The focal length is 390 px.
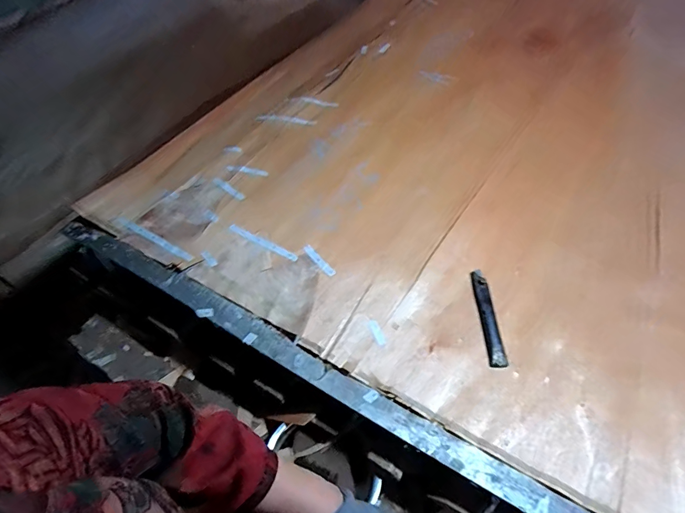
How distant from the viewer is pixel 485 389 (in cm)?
56.9

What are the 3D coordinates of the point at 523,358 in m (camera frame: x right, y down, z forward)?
(0.267, 0.152, 0.597)

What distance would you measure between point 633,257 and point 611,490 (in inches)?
15.31

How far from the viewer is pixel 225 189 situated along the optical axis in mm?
753

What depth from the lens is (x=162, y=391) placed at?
1.104 ft

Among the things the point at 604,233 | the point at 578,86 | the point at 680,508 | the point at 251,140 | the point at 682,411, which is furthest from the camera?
the point at 578,86

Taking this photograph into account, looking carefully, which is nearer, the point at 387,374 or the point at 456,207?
the point at 387,374

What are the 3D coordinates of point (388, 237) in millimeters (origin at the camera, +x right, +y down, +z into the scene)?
(81, -34, 711)

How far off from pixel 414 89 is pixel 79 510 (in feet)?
3.41

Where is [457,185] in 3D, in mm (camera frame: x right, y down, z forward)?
(230, -144, 803)

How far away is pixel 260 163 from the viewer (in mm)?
821

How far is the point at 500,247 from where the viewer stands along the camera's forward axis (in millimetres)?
710

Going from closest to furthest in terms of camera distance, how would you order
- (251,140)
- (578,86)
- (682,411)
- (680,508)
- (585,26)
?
(680,508) < (682,411) < (251,140) < (578,86) < (585,26)

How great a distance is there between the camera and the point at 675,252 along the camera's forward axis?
705 mm

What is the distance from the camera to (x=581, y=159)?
0.84 meters

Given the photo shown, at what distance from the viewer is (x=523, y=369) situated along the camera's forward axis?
23.11 inches

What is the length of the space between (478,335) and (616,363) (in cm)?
19.1

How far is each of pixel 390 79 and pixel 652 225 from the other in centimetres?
66.9

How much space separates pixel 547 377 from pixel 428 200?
367 millimetres

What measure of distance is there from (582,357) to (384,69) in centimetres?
84.8

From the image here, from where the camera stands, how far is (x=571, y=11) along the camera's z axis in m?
1.30

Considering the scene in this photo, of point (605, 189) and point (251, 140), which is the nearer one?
point (605, 189)

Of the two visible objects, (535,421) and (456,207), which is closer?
(535,421)
